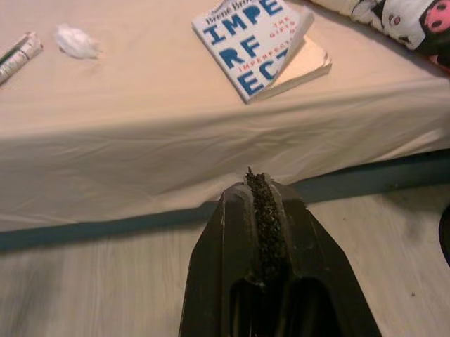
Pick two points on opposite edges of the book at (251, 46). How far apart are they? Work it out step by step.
Real size: about 13.6 cm
Edge pixels: (217, 61), (313, 20)
Size in the image = sqrt((313 - 217)^2 + (61 - 20)^2) = 104 px
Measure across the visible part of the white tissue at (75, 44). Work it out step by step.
Real size: about 4.0 cm
Edge pixels: (70, 55), (82, 30)
Size in the image = sqrt((82 - 70)^2 + (55 - 30)^2) = 28 px
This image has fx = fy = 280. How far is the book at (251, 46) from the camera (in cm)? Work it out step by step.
Distance = focal length * real size / size in the image = 280 * 13.6 / 104 = 36.6 cm
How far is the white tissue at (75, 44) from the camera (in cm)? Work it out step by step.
Distance = focal length * real size / size in the image = 280 * 4.0 / 28 = 40.0 cm
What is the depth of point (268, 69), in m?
0.378
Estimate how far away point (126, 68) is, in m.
0.399
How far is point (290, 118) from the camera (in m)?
0.395
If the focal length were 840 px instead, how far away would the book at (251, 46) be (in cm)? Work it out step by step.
Distance = focal length * real size / size in the image = 840 * 13.6 / 104 = 109.8 cm
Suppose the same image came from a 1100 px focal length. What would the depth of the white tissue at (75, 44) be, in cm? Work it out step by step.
Distance = focal length * real size / size in the image = 1100 * 4.0 / 28 = 157.1 cm
